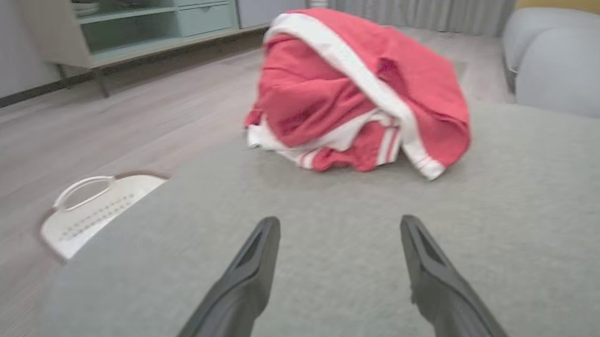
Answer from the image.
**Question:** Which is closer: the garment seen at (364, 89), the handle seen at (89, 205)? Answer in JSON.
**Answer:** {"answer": "garment"}

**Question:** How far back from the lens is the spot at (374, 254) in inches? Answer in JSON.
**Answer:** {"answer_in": 7.2}

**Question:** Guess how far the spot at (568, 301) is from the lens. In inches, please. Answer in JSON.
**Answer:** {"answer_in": 5.5}

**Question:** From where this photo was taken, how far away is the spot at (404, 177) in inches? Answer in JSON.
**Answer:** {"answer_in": 9.5}

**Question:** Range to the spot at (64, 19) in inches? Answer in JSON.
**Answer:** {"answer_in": 56.1}

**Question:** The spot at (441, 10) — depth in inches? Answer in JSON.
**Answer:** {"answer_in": 127.0}

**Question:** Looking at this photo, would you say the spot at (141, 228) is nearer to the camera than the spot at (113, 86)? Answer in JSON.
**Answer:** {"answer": true}

